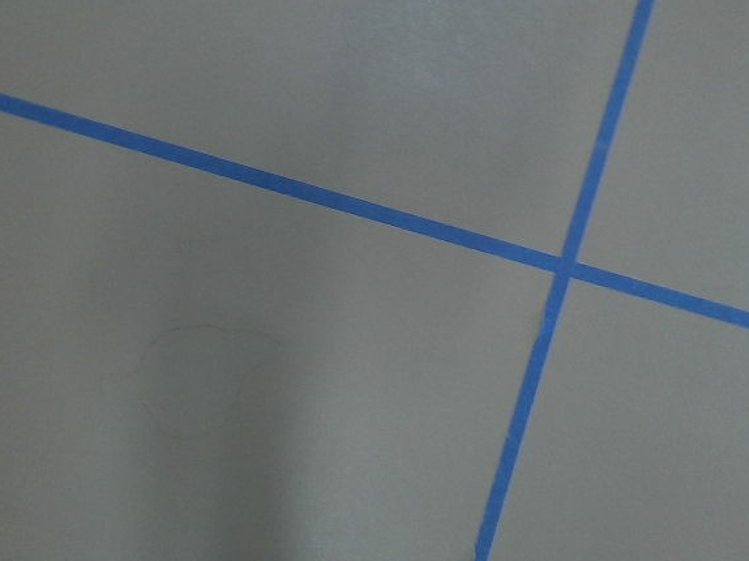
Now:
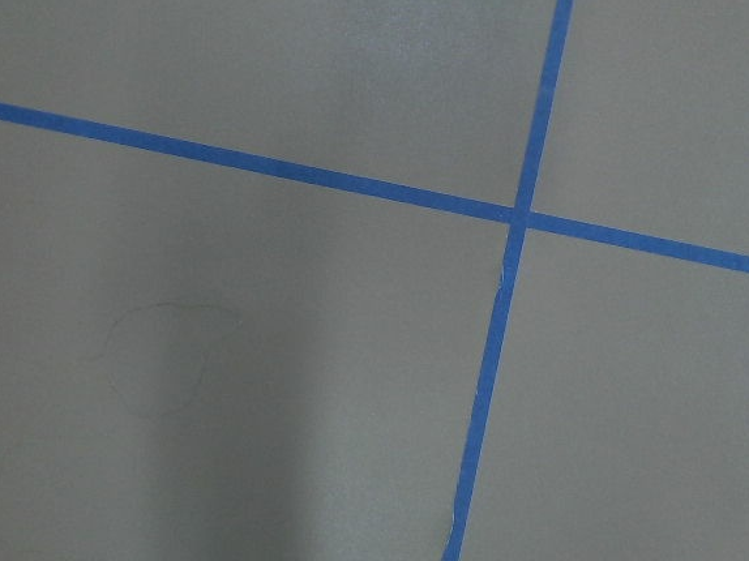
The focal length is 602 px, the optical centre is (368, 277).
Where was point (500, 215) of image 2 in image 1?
[545, 263]
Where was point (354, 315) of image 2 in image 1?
[393, 350]
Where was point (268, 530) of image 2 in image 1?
[290, 556]
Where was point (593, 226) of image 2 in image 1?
[635, 281]
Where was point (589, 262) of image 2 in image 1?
[628, 317]
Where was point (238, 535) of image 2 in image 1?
[260, 559]
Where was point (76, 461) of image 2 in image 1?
[104, 474]
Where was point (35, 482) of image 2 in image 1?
[62, 492]
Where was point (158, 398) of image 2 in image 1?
[191, 418]
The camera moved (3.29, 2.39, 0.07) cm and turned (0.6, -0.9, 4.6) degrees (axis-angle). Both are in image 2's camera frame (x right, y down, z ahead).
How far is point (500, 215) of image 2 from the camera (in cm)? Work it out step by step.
Match in image 1: (545, 263)
Lens distortion: small
Without the rotation = (545, 263) rotated by (-0.6, 0.9, -4.6) degrees = (554, 255)
Parallax in x = 554 - 500 = 54 px
Pixels from centre = 554 - 368 = 186 px
Depth = (focal length * move right - pixels from centre * move ahead) / parallax = (602 * 3.29 - 186 * 0.07) / 54 = (1980.58 - 13.02) / 54 = 1967.56 / 54 = 36.4 cm
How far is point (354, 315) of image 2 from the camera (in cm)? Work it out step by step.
Match in image 1: (393, 350)
Lens distortion: small
Without the rotation = (393, 350) rotated by (-0.6, 0.9, -4.6) degrees = (409, 354)
Parallax in x = 409 - 354 = 55 px
Pixels from centre = 409 - 368 = 41 px
Depth = (focal length * move right - pixels from centre * move ahead) / parallax = (602 * 3.29 - 41 * 0.07) / 55 = (1980.58 - 2.87) / 55 = 1977.71 / 55 = 36.0 cm
